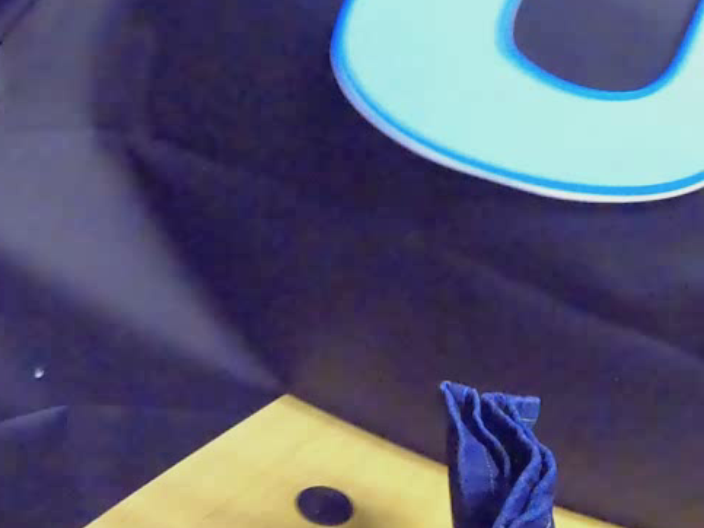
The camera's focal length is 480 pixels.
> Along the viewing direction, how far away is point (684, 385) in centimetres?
26
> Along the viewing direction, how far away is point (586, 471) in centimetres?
35
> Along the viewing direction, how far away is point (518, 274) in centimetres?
30
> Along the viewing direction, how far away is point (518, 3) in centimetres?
25
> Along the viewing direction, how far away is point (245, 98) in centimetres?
36
